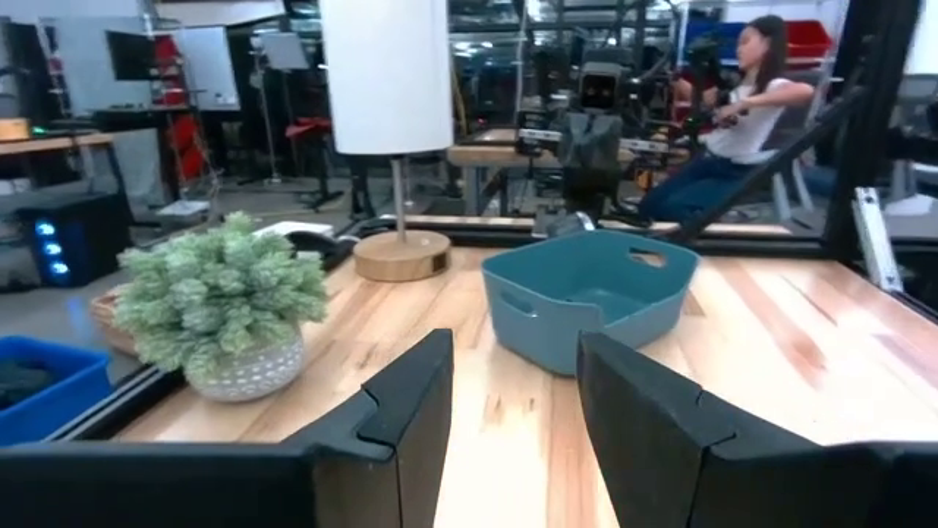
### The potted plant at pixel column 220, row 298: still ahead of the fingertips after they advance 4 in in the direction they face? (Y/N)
Y

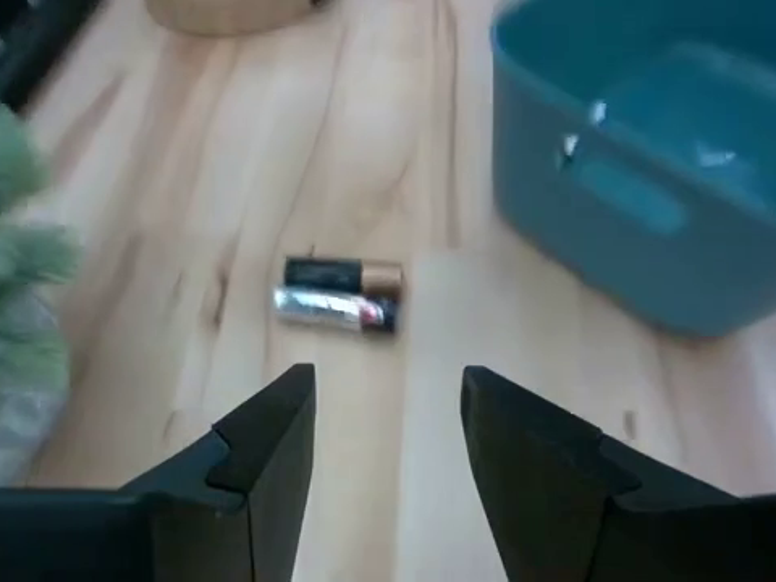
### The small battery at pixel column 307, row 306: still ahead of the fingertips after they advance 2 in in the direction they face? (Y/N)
Y

